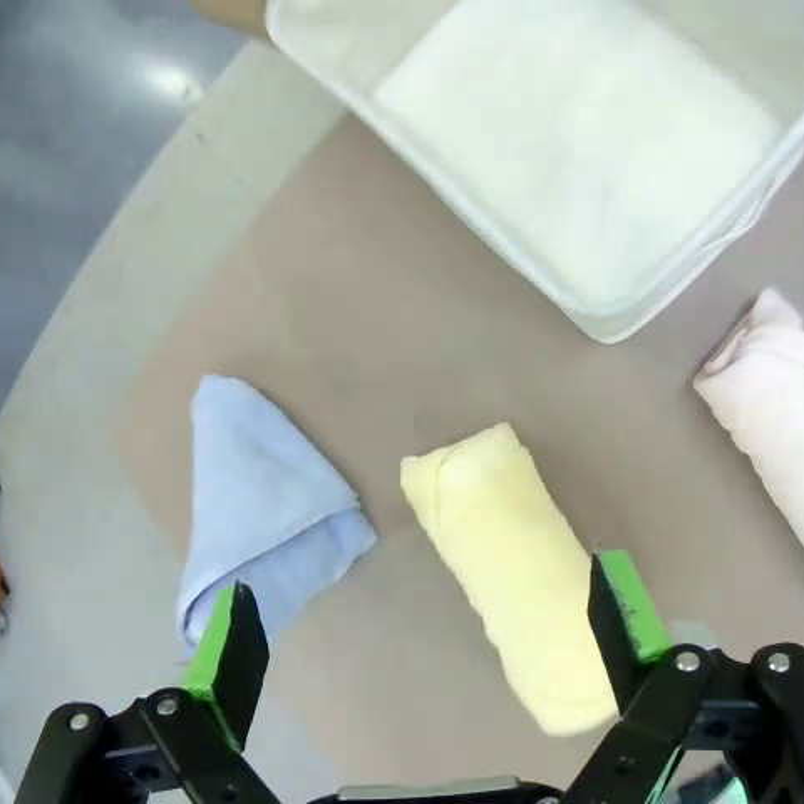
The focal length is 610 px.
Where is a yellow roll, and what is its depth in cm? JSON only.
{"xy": [513, 570], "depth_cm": 36.4}
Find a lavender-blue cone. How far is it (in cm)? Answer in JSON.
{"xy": [263, 511], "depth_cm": 39.7}
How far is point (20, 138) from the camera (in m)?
2.076
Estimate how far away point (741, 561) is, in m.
0.355
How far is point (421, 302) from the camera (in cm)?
44.5
